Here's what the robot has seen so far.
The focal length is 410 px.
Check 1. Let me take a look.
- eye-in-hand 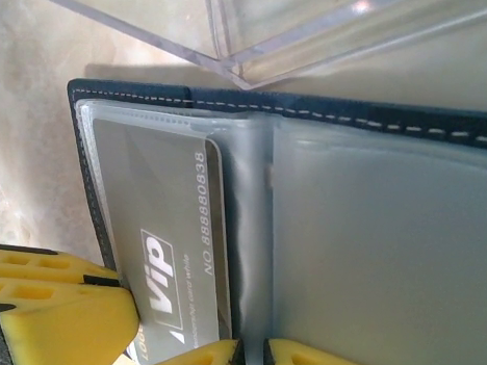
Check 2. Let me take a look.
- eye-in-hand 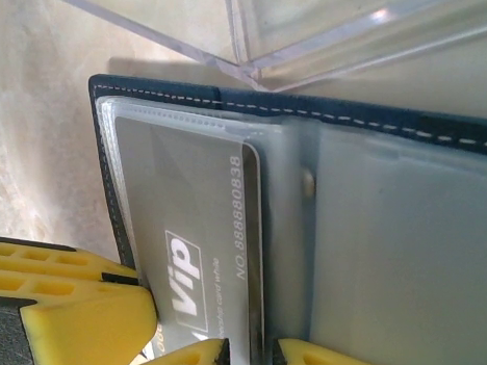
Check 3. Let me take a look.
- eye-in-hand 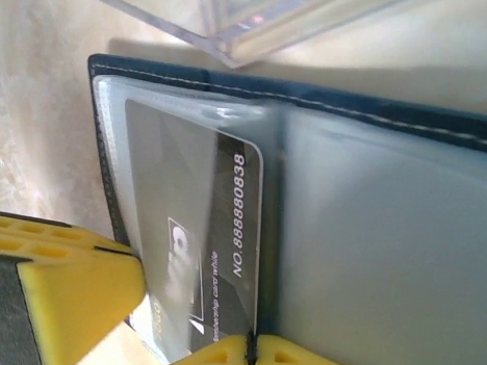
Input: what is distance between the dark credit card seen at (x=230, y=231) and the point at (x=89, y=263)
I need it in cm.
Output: 5.1
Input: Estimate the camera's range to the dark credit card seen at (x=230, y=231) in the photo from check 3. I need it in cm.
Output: 8.9
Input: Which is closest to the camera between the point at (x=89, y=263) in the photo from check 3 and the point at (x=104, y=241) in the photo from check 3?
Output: point at (x=89, y=263) in the photo from check 3
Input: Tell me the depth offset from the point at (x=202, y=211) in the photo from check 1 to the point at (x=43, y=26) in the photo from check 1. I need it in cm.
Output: 5.9
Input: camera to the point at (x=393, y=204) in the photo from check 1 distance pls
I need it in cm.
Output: 6.2
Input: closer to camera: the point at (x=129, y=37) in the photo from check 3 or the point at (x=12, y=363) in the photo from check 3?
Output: point at (x=12, y=363) in the photo from check 3
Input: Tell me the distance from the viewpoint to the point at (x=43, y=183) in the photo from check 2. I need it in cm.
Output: 20.5
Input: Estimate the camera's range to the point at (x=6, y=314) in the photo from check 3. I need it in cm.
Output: 10.3
